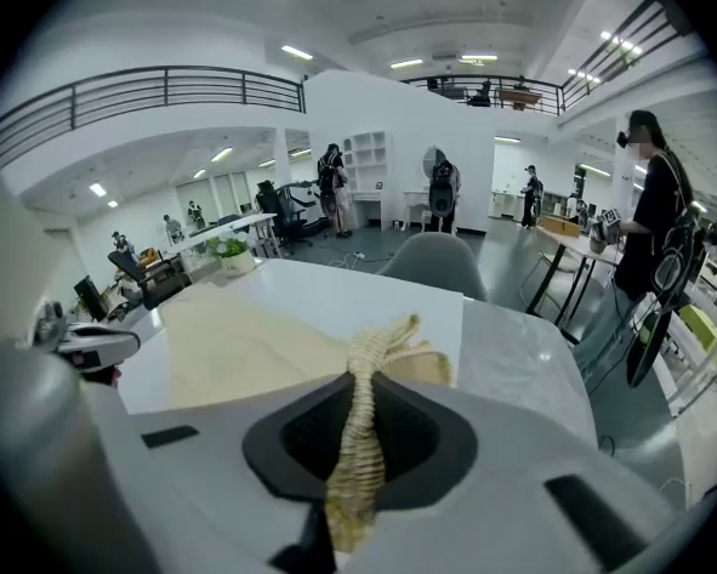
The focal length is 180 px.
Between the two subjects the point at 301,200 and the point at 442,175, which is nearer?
the point at 442,175

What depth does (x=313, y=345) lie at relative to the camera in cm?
33.3

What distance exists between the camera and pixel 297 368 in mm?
291

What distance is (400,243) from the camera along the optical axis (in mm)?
2874

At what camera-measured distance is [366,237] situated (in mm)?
3254

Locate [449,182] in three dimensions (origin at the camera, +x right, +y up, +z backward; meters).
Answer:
(1.070, 1.229, -1.835)

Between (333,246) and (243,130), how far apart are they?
3360 millimetres

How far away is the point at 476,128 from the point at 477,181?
0.96 m

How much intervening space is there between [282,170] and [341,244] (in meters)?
2.42

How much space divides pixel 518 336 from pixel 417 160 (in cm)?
369.5

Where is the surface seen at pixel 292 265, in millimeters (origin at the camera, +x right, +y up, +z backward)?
(-250, 83, -673)

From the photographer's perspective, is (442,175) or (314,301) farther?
(442,175)

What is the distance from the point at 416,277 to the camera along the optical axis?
0.70m

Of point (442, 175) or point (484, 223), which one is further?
point (484, 223)

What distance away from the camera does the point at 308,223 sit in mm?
3528

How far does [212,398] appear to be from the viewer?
9.28 inches

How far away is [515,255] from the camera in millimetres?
2312
